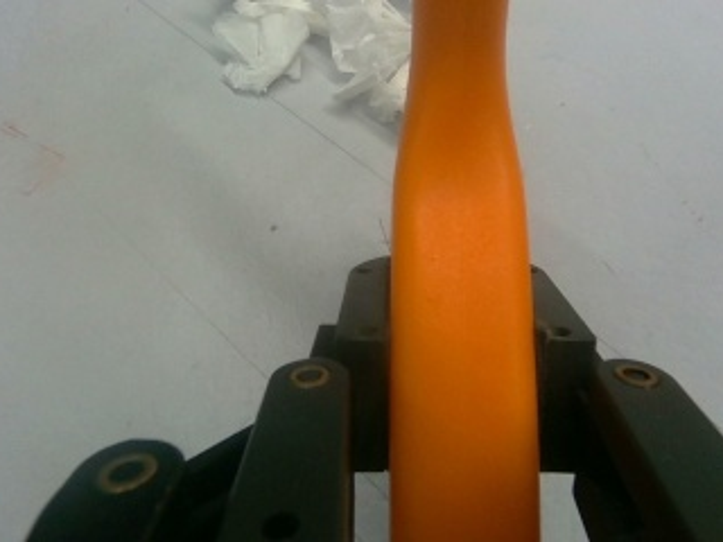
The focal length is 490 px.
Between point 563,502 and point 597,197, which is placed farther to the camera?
point 597,197

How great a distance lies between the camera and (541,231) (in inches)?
7.71

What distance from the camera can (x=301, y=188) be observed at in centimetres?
21.5

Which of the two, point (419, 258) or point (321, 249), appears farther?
point (321, 249)

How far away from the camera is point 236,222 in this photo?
8.32 inches

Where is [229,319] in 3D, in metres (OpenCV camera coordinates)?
(-0.051, 0.019, 0.195)

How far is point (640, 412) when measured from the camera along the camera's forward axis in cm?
6.2

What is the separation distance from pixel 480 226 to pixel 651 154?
17.0 centimetres

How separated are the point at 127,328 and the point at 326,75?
0.473ft

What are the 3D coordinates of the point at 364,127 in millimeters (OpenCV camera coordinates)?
(2, -65, 224)

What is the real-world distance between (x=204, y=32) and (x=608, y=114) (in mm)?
204

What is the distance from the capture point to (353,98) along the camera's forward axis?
0.23 metres

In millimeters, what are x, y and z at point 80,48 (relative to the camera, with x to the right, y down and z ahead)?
(-144, -114, 261)

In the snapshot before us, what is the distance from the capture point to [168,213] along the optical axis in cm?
21.7

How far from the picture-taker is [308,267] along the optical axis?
200mm

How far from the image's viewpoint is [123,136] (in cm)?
23.6

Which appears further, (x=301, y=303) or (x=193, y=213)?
(x=193, y=213)

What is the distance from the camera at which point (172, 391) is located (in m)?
0.19

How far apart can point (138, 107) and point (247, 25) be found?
0.07 metres

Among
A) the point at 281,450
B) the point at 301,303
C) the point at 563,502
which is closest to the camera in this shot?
the point at 281,450

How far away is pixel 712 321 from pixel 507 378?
151 mm

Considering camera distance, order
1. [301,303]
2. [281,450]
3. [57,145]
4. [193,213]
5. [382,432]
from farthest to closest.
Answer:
[57,145] > [193,213] > [301,303] > [382,432] > [281,450]
